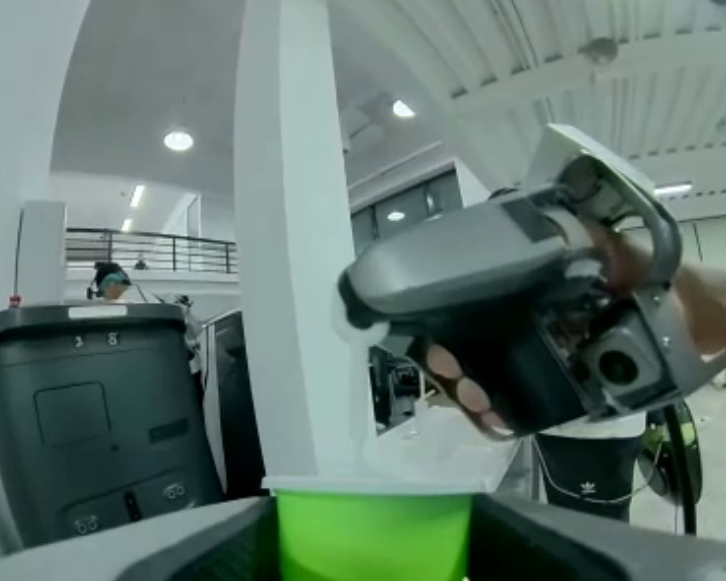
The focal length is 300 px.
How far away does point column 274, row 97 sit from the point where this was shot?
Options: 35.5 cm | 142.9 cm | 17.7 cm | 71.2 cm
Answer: 71.2 cm
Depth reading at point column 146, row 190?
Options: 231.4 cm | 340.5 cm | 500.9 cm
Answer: 500.9 cm
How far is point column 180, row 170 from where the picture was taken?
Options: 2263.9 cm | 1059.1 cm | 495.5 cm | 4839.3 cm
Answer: 495.5 cm
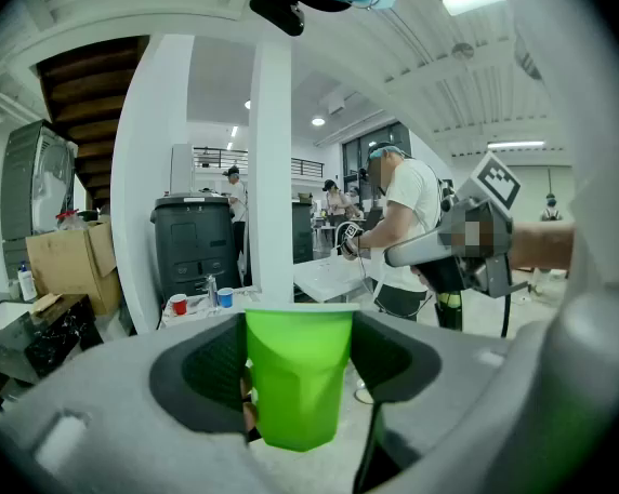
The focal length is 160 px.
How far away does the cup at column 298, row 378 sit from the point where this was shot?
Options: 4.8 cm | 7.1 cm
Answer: 7.1 cm
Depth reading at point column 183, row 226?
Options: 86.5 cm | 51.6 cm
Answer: 86.5 cm
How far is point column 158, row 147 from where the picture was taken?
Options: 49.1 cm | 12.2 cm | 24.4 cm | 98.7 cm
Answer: 98.7 cm
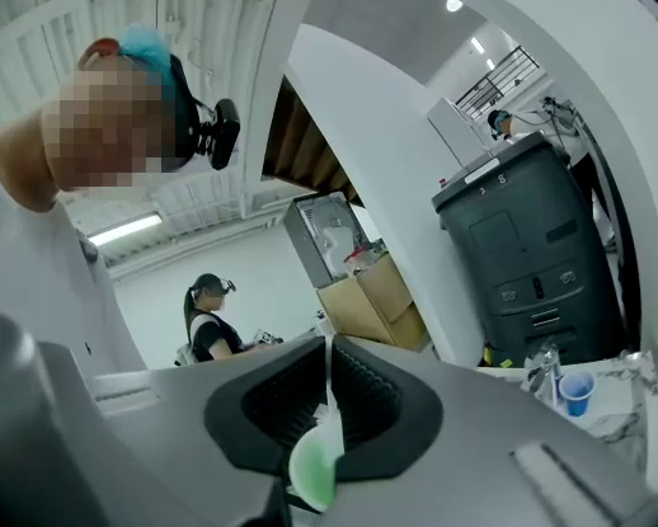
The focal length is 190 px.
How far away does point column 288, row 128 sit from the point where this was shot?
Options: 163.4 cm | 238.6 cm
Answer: 163.4 cm
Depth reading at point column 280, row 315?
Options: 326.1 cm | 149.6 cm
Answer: 326.1 cm
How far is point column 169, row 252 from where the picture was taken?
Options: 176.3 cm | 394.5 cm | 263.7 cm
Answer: 263.7 cm
